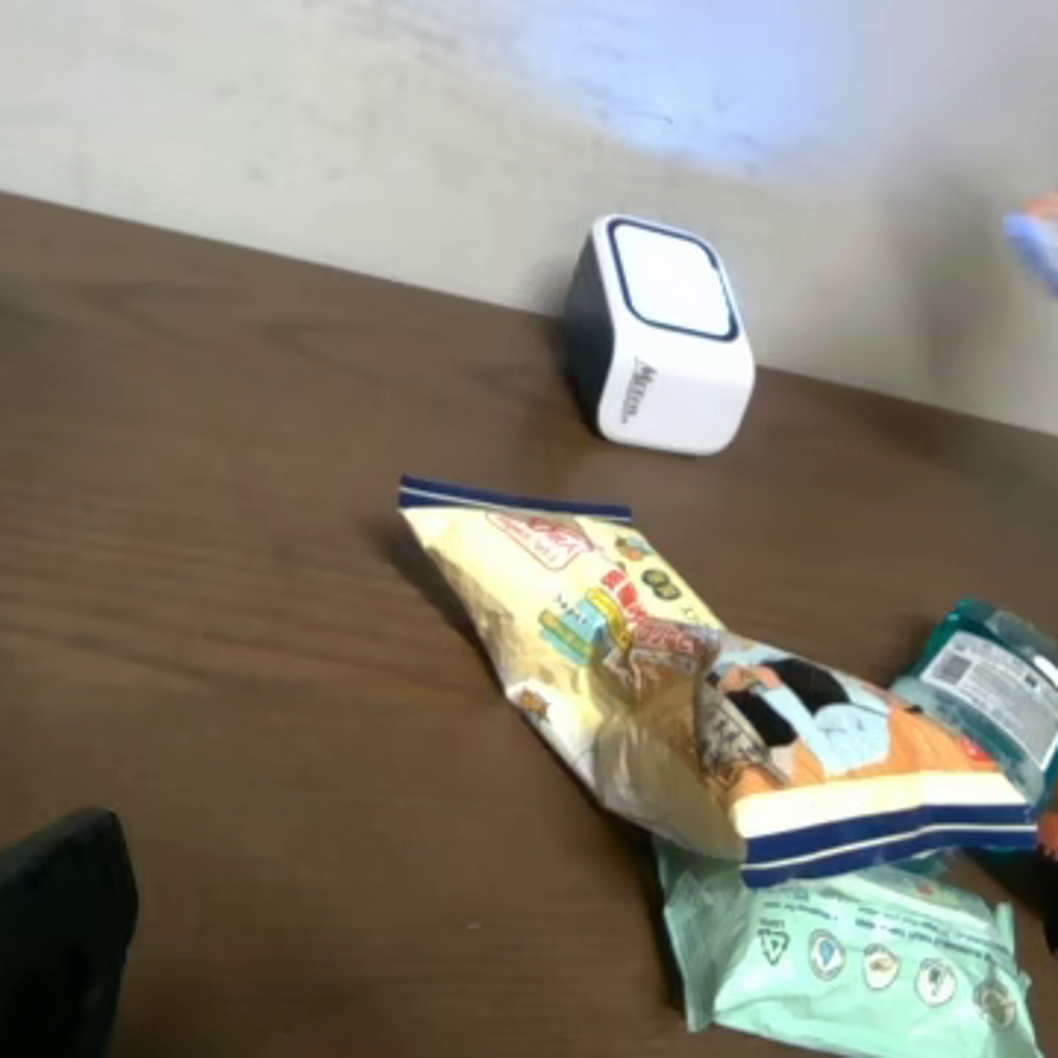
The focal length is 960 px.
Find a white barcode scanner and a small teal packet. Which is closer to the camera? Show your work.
White barcode scanner: at (659, 362), depth ≈ 48.9 cm
Small teal packet: at (856, 965), depth ≈ 26.1 cm
Depths: 26.1 < 48.9
Answer: small teal packet
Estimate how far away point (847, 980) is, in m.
0.259
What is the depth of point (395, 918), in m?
0.258
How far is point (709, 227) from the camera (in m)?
0.618
